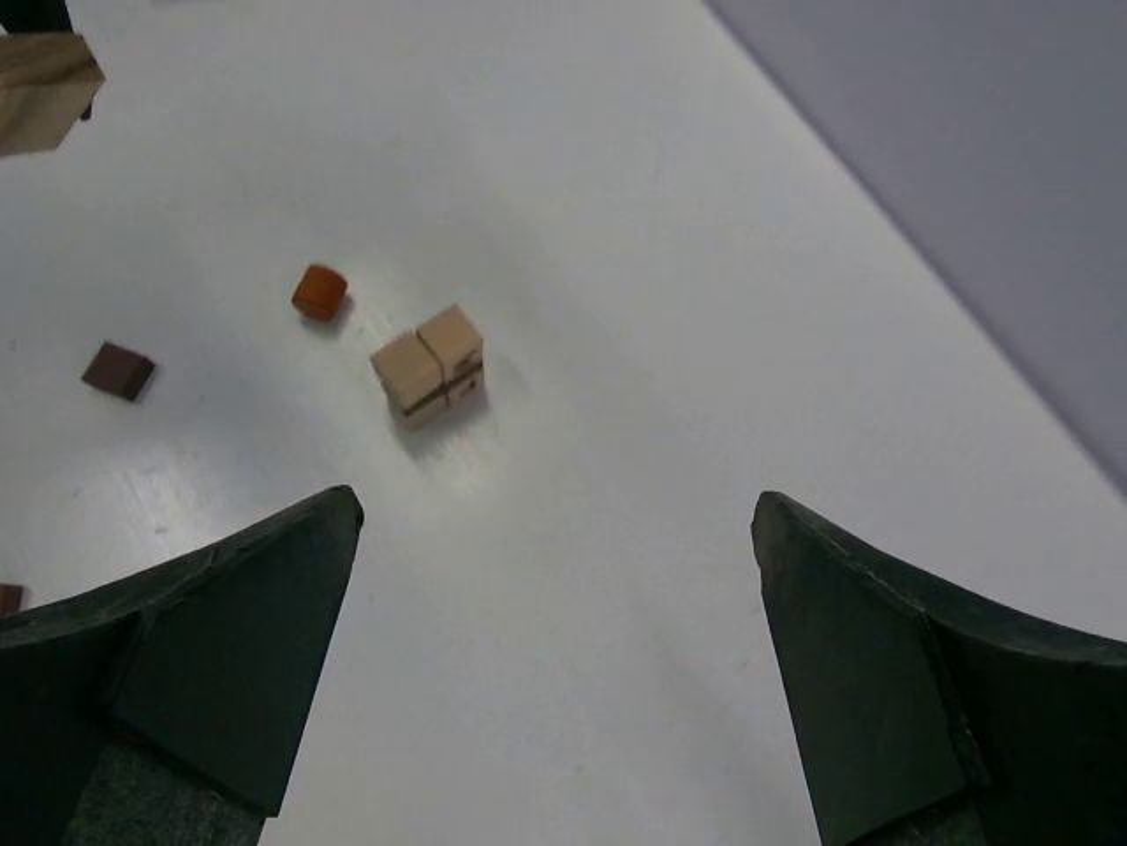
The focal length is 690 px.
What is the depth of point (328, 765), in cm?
40.1
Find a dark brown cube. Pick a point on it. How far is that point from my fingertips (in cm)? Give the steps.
Where the fingertips would meet: at (552, 505), depth ≈ 14.9 cm
Dark brown cube: at (118, 371), depth ≈ 44.3 cm
Ahead = object depth - fingertip depth = 44.3 - 14.9 = 29.4 cm
Right of the fingertips ≈ -29.2 cm
Down from the fingertips ≈ -5.0 cm
Straight-line distance = √(ahead² + right² + down²) = √(29.4² + (-29.2)² + (-5.0)²) = 41.7 cm
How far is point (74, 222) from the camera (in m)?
0.483
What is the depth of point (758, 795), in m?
0.425
